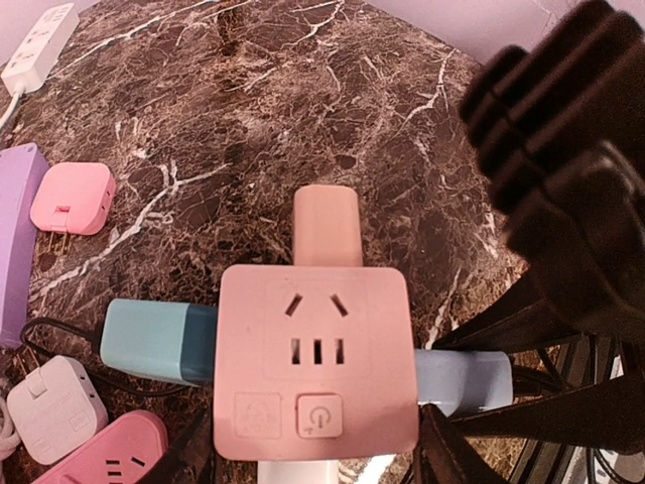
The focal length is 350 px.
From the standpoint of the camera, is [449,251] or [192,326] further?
[449,251]

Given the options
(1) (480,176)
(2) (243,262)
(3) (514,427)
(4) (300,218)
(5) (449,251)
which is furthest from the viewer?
(1) (480,176)

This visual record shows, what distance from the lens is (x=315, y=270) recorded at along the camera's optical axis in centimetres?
10.6

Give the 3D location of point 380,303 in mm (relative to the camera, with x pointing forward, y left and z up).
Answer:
(103, -20, -18)

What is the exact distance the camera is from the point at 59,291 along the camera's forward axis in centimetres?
19.7

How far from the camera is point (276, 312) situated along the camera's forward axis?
0.323ft

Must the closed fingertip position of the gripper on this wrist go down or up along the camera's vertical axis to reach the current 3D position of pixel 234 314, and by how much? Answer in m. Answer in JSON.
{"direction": "up", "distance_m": 0.034}

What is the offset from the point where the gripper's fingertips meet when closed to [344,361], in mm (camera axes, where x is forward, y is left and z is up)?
(1, -6, 21)

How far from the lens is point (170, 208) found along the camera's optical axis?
236 millimetres

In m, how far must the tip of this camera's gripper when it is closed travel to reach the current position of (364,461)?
0.123

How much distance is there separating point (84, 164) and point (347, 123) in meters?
0.224

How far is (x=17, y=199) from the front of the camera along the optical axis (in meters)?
0.188

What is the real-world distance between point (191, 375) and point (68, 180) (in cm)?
20.8

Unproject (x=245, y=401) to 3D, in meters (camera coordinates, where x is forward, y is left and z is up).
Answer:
(0.085, 0.018, -0.043)

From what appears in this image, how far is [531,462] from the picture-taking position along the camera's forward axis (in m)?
0.188

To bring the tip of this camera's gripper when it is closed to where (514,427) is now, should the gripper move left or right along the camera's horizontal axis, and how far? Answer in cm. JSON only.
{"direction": "right", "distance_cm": 5.7}

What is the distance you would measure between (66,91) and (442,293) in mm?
406

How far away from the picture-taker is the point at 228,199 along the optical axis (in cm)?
24.6

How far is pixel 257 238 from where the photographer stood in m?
0.236

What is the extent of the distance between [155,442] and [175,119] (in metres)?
0.249

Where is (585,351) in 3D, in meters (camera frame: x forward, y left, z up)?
(0.230, -0.240, -0.095)

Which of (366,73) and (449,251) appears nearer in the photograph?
(449,251)

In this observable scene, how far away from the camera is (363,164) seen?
277mm

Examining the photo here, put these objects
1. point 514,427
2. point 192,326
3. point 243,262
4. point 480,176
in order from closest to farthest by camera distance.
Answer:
point 514,427 < point 192,326 < point 243,262 < point 480,176

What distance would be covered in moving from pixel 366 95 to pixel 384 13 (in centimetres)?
20.7

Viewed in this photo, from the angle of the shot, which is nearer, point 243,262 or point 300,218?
point 300,218

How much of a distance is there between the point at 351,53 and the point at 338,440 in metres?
0.375
